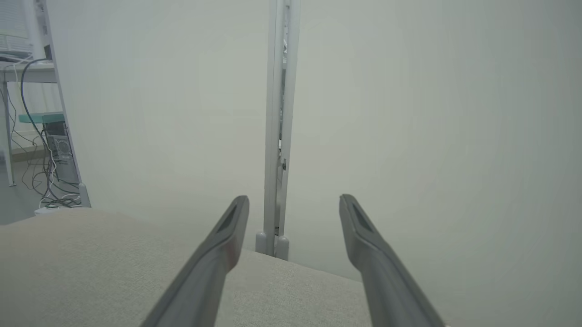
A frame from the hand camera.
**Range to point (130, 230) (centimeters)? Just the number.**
48.5

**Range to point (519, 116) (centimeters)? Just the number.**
41.6

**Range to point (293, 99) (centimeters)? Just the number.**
58.6

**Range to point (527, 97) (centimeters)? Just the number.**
40.5

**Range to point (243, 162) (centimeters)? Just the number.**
68.1

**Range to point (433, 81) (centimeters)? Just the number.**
45.9

